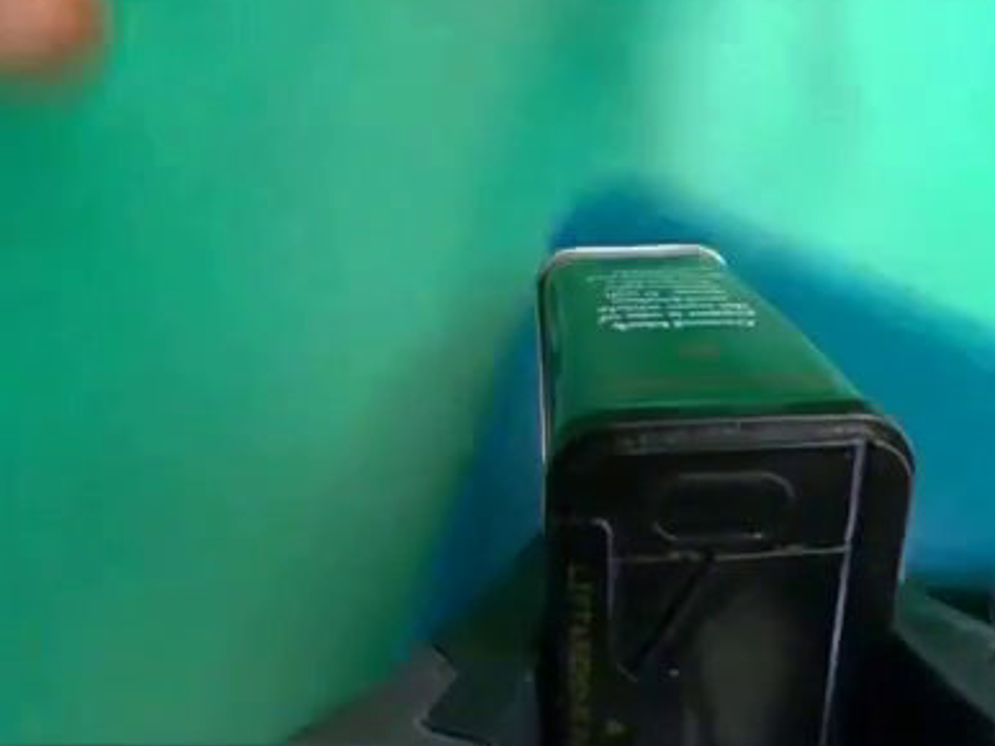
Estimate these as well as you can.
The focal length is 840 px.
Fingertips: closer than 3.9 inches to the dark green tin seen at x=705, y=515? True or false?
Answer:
True
